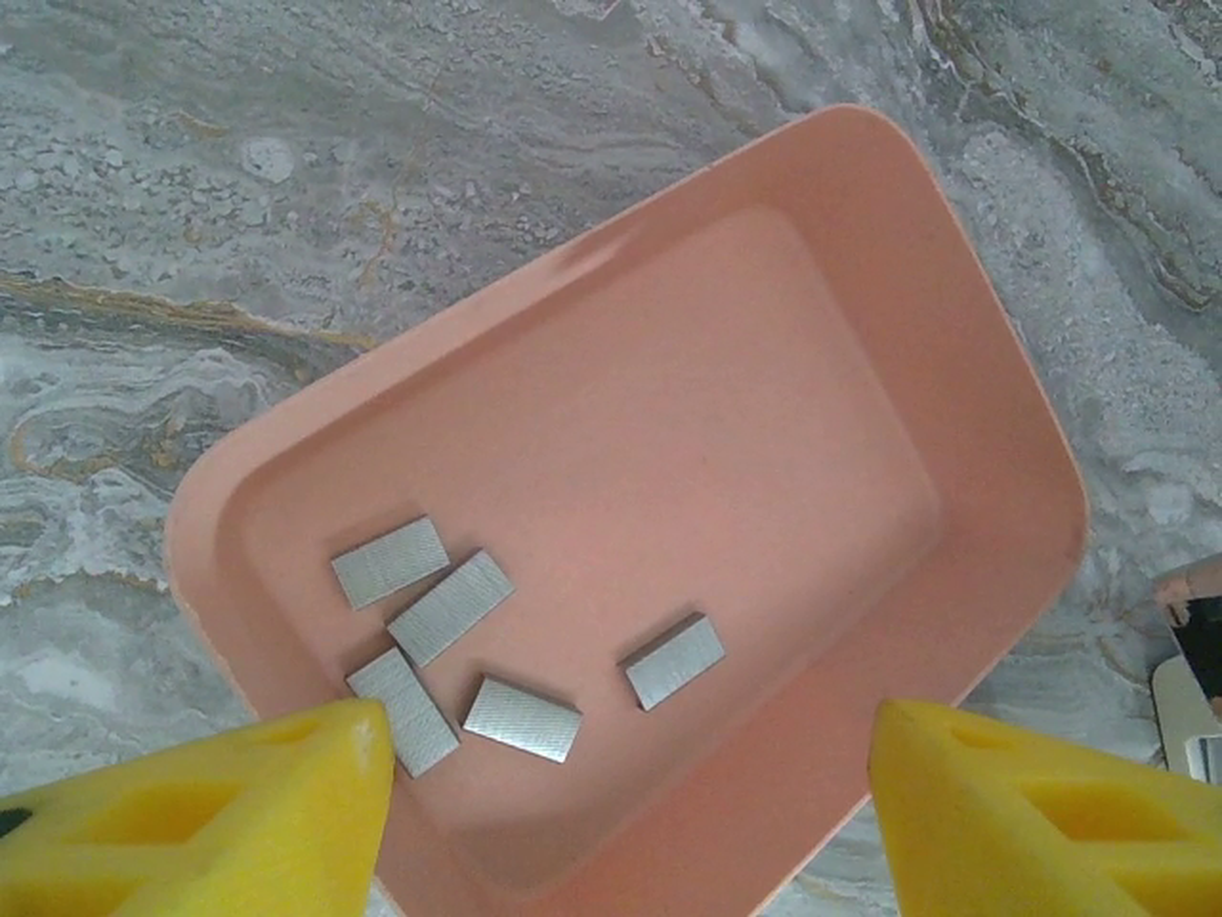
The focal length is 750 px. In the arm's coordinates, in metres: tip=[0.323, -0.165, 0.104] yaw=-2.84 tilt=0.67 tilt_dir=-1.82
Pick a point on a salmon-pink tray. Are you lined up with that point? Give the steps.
Salmon-pink tray: at (955, 365)
Spot straight below the gripper: (485, 649)
Error right in the picture ≈ 0.120 m
Error up in the picture ≈ 0.072 m
Picture right, in the arm's axes = (cos(yaw), sin(yaw)) = (cos(-2.84), sin(-2.84)) = (-0.955, -0.297)
Picture up, in the arm's axes = (-sin(yaw), cos(yaw)) = (0.297, -0.955)
Move = error right · picture right + error up · picture up = 0.120 · (-0.955, -0.297) + 0.072 · (0.297, -0.955) = (-0.093, -0.104) m
Goal = tip + move = (0.323, -0.165) + (-0.093, -0.104) = (0.230, -0.269) m
Distance to move = √((-0.093)² + (-0.104)²) = 0.140 m
Lined up (within 0.02 m)? 0.140 ≥ 0.02, so no
